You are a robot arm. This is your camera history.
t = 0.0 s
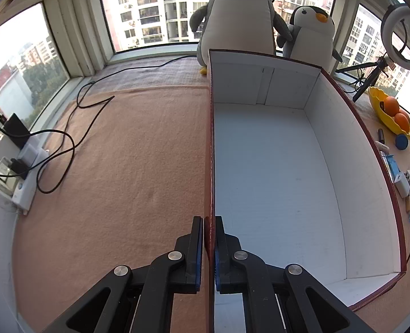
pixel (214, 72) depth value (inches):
9.6
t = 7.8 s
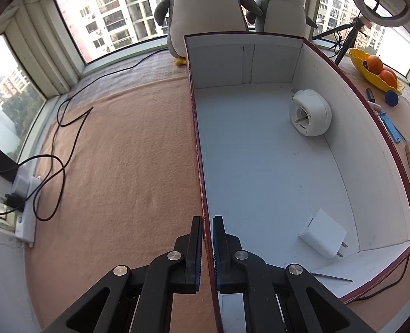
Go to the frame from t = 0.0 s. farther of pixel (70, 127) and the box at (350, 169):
pixel (70, 127)
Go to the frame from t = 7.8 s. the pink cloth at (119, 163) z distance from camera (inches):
8.8
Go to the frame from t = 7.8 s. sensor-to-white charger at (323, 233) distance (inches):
5.4
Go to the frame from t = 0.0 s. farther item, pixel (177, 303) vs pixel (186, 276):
pixel (177, 303)
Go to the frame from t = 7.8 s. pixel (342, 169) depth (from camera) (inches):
7.2
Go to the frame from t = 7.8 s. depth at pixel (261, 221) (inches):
6.8
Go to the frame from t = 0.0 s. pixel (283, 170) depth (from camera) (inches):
8.7
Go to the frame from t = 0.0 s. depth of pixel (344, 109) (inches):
6.8
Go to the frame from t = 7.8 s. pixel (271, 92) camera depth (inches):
10.4
